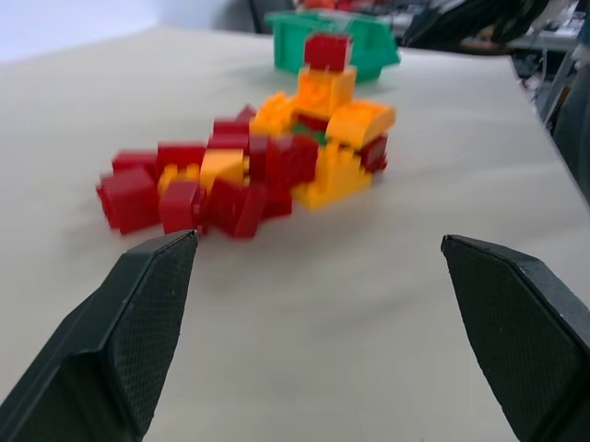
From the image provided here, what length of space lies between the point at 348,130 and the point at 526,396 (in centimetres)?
21.4

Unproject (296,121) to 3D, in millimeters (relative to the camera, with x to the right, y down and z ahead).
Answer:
(2, -83, 298)

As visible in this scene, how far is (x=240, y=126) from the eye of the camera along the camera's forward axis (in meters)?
0.285

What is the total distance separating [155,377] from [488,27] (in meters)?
0.322

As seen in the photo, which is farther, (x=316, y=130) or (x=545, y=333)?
(x=316, y=130)

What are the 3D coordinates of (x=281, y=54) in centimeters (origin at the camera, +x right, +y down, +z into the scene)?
(-2.0, -25.8, 55.6)

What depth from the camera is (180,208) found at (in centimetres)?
19.7

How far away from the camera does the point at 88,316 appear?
0.061 meters

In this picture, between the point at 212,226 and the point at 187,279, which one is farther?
the point at 212,226

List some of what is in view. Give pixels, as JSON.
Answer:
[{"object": "green block", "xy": [312, 134]}]

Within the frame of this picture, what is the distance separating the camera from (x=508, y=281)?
2.88 inches

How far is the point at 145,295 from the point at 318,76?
23.8cm

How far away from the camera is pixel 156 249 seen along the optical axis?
79mm

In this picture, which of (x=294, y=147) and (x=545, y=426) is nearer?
(x=545, y=426)

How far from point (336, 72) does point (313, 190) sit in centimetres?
9.0

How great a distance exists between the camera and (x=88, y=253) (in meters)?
0.211

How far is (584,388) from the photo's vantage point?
0.057 meters

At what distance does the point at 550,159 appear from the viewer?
0.336 m
